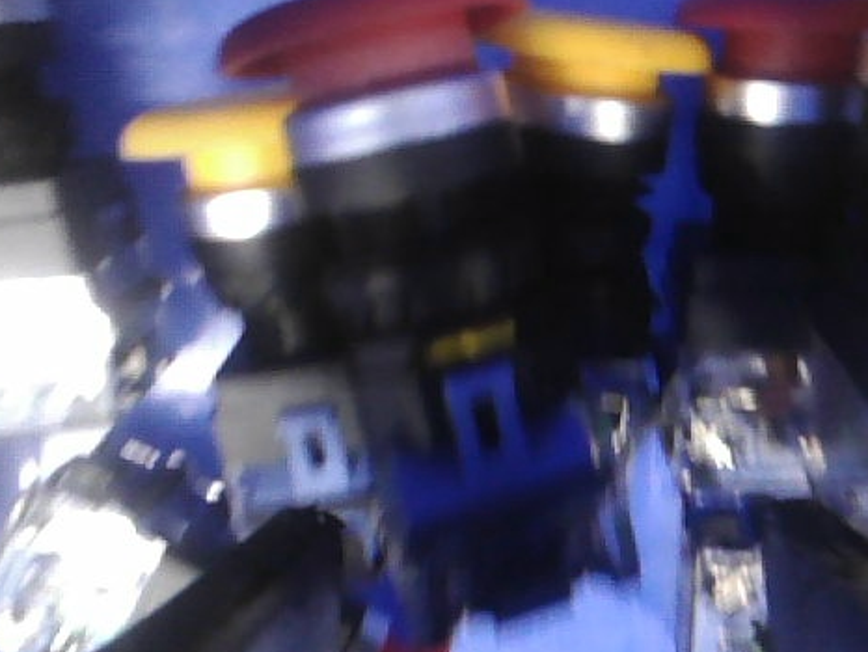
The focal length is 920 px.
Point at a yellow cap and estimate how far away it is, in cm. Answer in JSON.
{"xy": [567, 53], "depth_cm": 12.8}
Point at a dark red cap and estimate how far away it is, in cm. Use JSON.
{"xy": [360, 38], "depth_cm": 10.4}
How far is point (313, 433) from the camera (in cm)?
13.1
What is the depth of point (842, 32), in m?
0.130
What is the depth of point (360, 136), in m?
0.104
